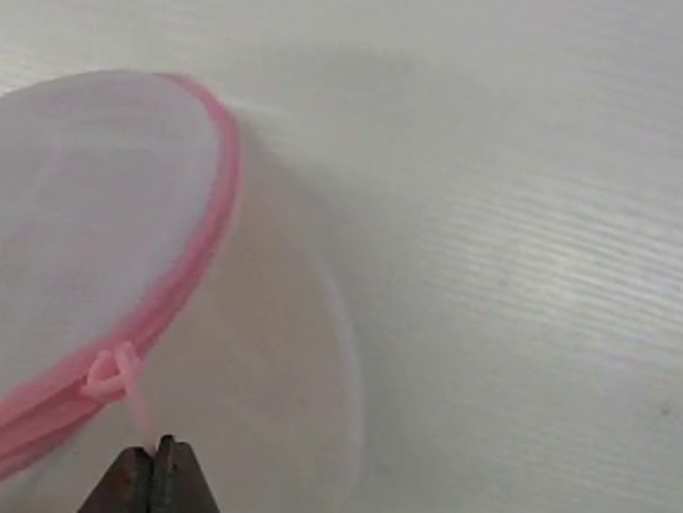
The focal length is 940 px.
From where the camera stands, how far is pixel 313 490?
305 millimetres

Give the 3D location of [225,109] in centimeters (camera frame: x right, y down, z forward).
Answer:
(-3.8, -4.8, 30.9)

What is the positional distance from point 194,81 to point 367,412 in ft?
0.40

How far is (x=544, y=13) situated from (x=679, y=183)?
0.07 meters

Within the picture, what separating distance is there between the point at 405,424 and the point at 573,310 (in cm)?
6.3

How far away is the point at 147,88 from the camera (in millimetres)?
309

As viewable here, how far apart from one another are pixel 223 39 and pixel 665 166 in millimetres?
143

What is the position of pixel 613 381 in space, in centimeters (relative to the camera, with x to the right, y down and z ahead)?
(8.3, 3.9, 30.3)

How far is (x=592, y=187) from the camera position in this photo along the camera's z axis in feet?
1.00

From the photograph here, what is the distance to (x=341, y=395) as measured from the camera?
1.003 feet

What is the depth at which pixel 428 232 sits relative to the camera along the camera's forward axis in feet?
1.01

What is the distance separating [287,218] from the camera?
308 mm

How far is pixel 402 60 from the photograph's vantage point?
30.9 centimetres

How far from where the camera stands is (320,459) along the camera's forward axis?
12.02 inches

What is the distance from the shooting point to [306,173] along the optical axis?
0.31 metres

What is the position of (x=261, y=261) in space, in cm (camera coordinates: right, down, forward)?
(-2.7, 0.2, 30.8)

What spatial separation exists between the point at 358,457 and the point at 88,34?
16.7 cm
